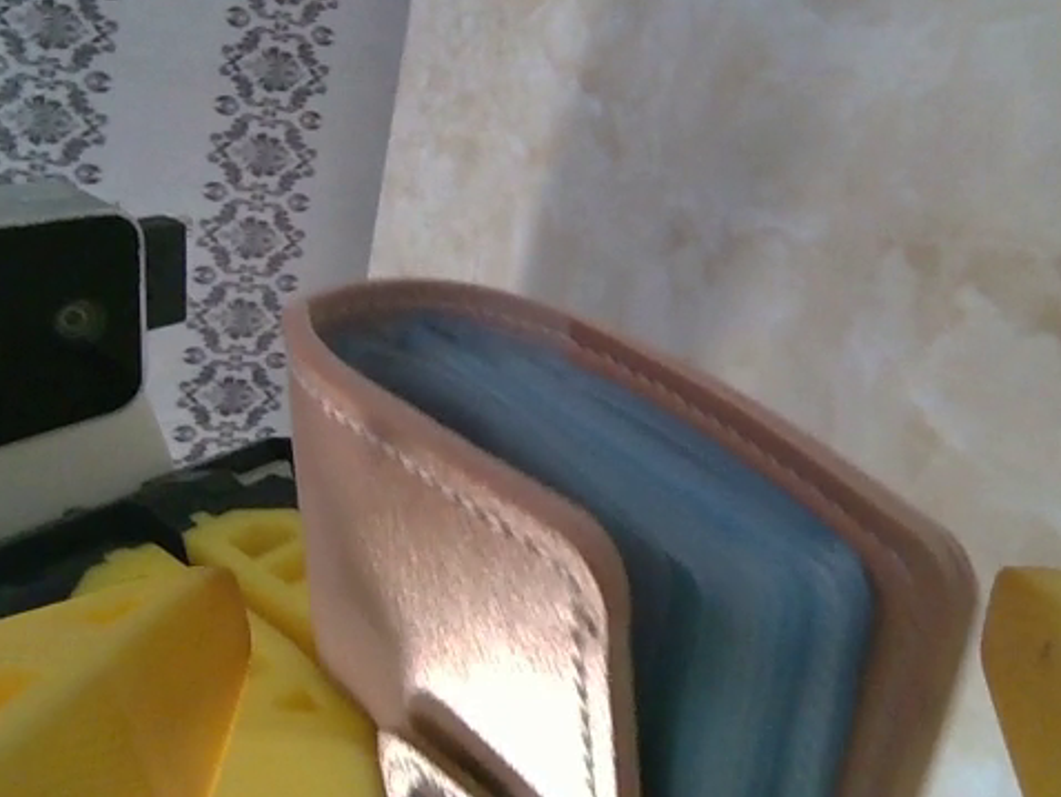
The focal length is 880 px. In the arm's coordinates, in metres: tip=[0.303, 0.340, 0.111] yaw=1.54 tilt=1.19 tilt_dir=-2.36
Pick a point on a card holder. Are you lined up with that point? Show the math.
Card holder: pixel (600, 589)
Going straight down, the gripper lands at: (618, 612)
Offset right in the image ≈ 0.025 m, ignoring height (the point only appears left of the landing spot because of the viewpoint)
Offset up in the image ≈ 0.005 m
Image right, in the arm's axes = (cos(yaw), sin(yaw)) = (cos(1.54), sin(1.54)) = (0.031, 1.000)
Image up, in the arm's axes = (-sin(yaw), cos(yaw)) = (-1.000, 0.031)
Move = offset right × image right + offset up × image up = 0.025 × (0.031, 1.000) + 0.005 × (-1.000, 0.031) = (-0.004, 0.025) m
Target = tip + move = (0.303, 0.340) + (-0.004, 0.025) = (0.299, 0.365) m
Length of the move = √((-0.004)² + 0.025²) = 0.025 m
Lined up (within 0.02 m)? 0.025 ≥ 0.02, so no
